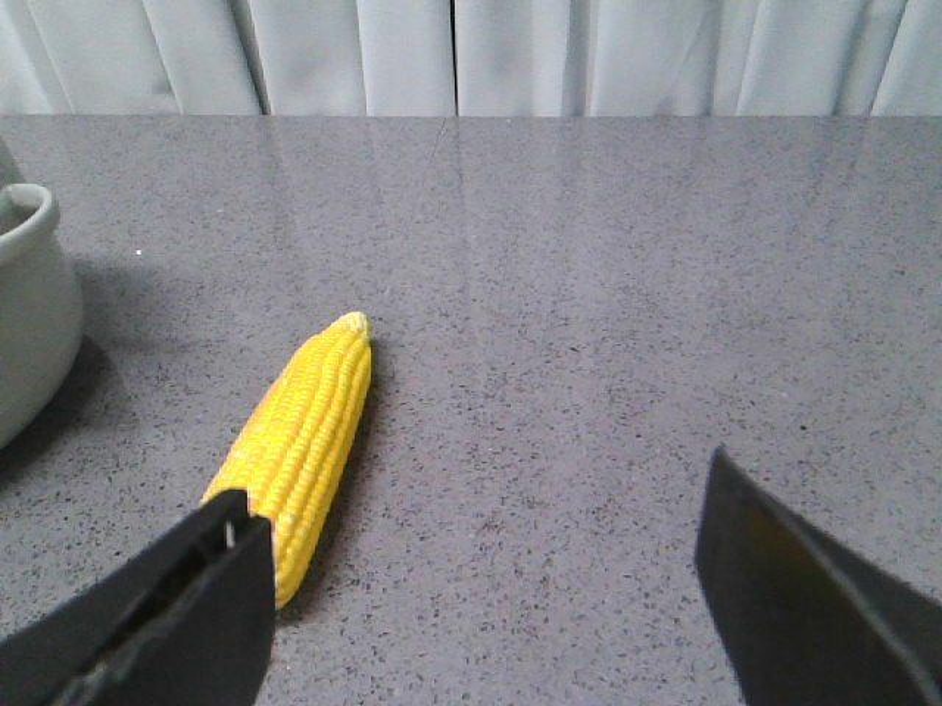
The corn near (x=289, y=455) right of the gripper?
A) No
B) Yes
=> A) No
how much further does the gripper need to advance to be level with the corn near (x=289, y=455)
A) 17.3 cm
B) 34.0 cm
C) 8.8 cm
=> A) 17.3 cm
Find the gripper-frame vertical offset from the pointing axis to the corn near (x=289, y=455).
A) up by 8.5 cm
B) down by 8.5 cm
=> B) down by 8.5 cm
